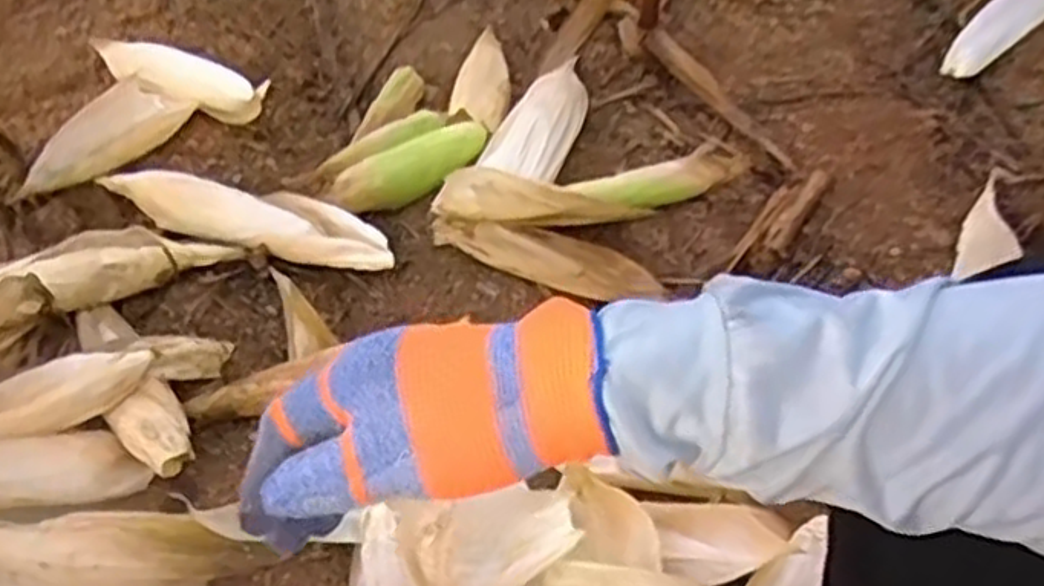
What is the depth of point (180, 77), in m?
1.061
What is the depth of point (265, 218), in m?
0.944
